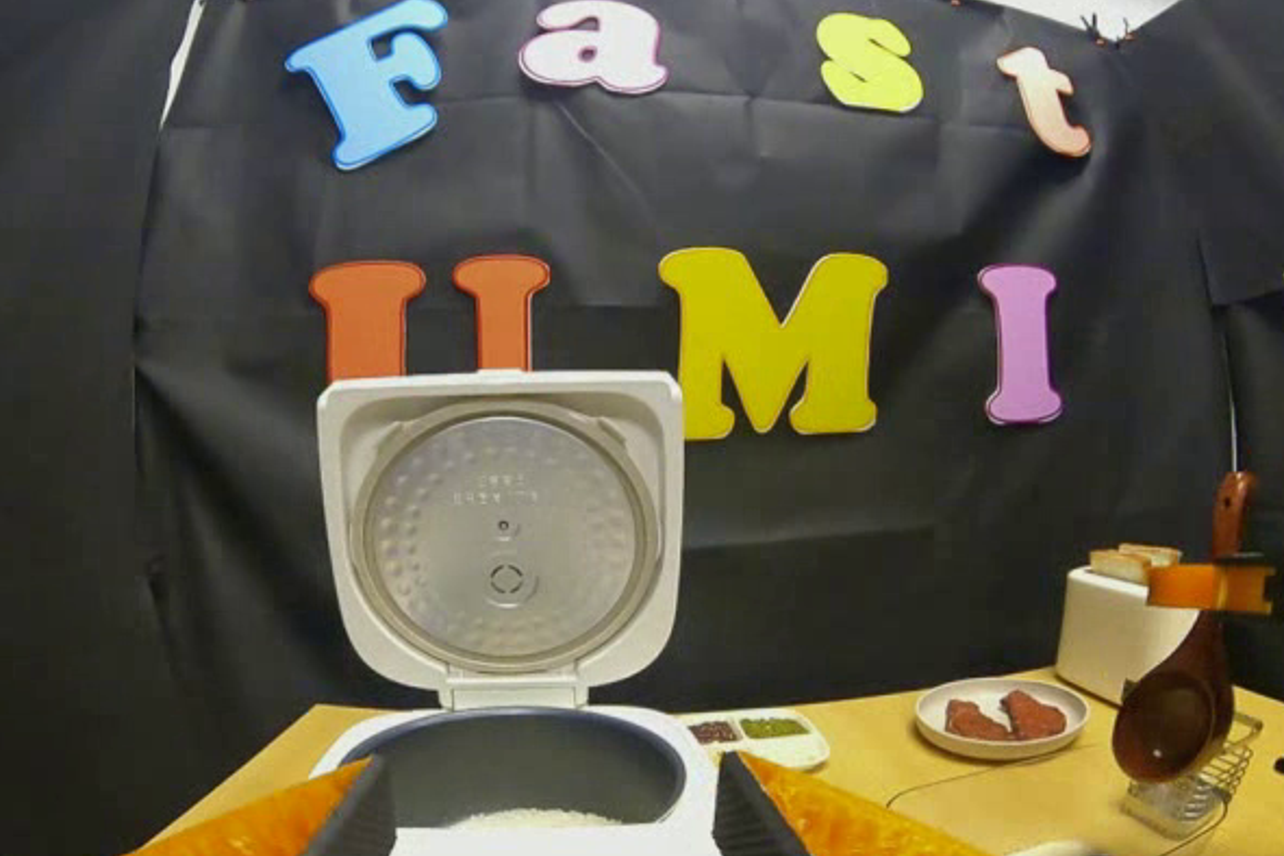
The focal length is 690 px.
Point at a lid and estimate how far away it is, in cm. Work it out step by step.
Location: (505, 472)
Edge pixels: (329, 538), (678, 538)
Size in pixels = 678 − 329 = 349 px
Real size ≈ 21.6 cm
Depth = focal length × real size ÷ size in pixels = 690 × 21.6 ÷ 349 = 42.7 cm
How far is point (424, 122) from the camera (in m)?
0.825
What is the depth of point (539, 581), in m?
0.429
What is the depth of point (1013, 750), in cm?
48.7
